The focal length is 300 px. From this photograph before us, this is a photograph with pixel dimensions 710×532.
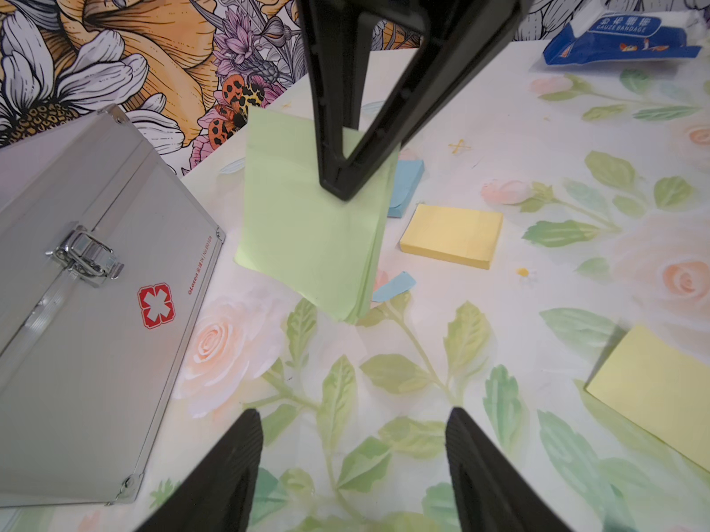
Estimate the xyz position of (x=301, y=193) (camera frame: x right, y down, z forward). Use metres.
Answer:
(-0.026, -0.033, 0.145)

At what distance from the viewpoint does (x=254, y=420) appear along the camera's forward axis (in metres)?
0.09

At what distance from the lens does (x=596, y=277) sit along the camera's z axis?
0.22 m

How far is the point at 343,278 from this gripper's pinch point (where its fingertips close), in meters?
0.06

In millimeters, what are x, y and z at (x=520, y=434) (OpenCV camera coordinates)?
(97, 93, 178)

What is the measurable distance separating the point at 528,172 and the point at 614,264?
0.12 m

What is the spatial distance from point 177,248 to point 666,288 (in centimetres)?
39.8

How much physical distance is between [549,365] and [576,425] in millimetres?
33

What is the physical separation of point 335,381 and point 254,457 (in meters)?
0.14

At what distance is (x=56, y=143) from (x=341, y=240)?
0.858 ft

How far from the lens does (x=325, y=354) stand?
0.801 feet

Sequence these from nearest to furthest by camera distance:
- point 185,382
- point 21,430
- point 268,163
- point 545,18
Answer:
point 268,163 < point 21,430 < point 185,382 < point 545,18

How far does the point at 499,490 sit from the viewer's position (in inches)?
2.54

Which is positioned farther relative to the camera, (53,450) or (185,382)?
(185,382)

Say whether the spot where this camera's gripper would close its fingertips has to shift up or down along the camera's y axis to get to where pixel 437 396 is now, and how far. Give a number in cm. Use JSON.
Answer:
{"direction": "down", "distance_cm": 3.4}

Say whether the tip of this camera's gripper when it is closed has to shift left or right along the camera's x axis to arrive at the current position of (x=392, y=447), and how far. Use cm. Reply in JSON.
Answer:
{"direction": "right", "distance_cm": 2.3}

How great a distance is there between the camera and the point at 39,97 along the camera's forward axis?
0.37 metres

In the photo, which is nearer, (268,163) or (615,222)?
(268,163)

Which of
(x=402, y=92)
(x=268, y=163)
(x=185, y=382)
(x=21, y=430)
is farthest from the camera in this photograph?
(x=185, y=382)

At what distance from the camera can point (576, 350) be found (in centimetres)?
19.4

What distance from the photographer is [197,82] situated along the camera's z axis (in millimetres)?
505

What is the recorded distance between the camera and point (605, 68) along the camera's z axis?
353mm

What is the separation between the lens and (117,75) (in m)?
0.42

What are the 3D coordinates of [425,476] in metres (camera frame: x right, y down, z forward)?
(0.041, 0.116, 0.179)

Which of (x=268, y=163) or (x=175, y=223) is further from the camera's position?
(x=175, y=223)

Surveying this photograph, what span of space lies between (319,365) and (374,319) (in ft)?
0.18

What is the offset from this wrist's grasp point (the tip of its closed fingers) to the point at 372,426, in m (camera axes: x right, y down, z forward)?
(0.011, 0.053, 0.107)
